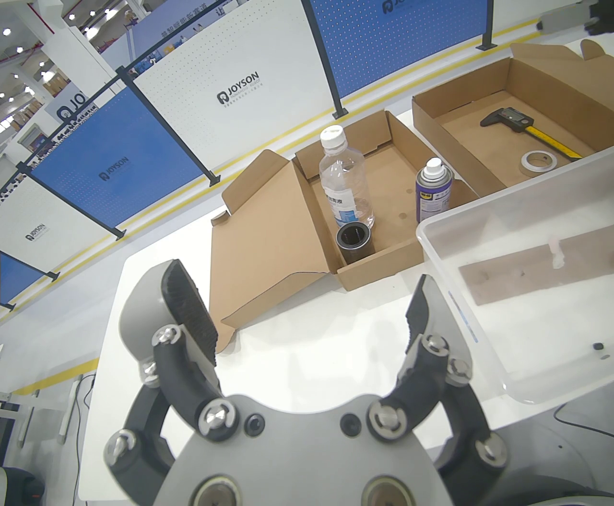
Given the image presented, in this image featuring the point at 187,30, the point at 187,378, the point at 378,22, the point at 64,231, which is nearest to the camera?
the point at 187,378

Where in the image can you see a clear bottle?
[344, 185]

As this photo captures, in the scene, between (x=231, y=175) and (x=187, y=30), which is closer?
(x=187, y=30)

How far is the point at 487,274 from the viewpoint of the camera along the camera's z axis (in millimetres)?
300

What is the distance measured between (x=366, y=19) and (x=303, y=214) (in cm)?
230.8

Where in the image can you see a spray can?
(432, 189)

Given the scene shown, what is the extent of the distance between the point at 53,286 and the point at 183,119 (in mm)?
3251

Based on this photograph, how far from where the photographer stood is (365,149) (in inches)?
19.44

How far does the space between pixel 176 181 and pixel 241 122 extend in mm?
996

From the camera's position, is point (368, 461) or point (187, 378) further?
point (187, 378)

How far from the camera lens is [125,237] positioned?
2.848 metres

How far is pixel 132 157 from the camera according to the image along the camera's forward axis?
2.219 m

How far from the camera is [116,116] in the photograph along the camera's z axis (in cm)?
190.5

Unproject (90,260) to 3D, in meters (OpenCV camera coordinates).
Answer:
(-2.883, -0.042, 2.982)

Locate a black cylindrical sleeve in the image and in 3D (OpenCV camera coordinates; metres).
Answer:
(354, 242), at (0.079, -0.032, 0.348)

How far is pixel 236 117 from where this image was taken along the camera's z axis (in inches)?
83.28

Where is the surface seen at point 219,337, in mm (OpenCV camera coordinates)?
(-143, 129, 395)

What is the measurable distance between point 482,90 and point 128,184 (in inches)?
121.46

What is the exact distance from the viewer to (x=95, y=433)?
1.387 feet

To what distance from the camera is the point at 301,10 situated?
1.594m
